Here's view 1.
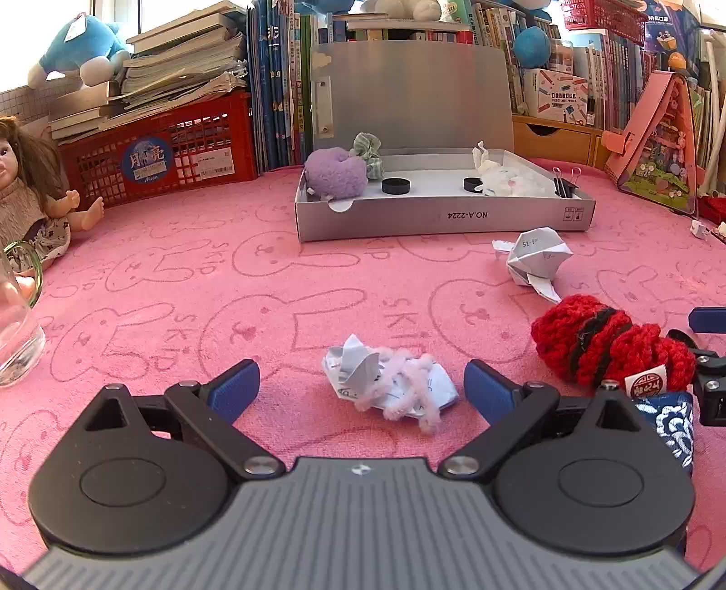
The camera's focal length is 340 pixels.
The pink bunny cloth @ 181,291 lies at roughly 9.2 in from the camera.
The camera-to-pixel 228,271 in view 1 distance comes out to 10.0 in.
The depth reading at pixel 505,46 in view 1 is 18.7 in.
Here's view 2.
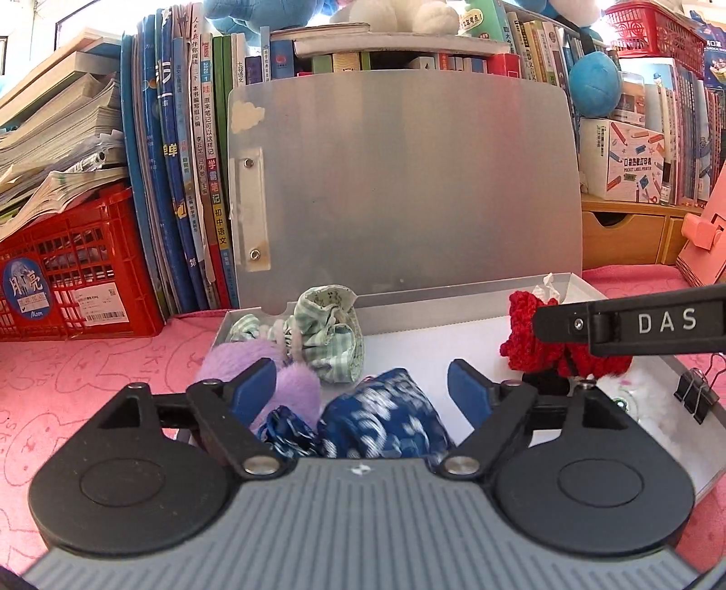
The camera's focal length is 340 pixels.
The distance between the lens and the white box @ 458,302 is 10.4 in.
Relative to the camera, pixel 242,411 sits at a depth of 4.0 in.
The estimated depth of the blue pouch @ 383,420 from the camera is 5.5 in.
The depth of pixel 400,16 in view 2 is 10.5 in.
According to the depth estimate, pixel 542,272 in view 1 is 8.1 in from the camera.
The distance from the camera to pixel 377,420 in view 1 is 5.6 in.
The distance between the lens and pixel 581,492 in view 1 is 1.8 in.
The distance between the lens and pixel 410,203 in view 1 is 10.8 in.
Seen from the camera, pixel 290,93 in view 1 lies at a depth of 17.7 in.
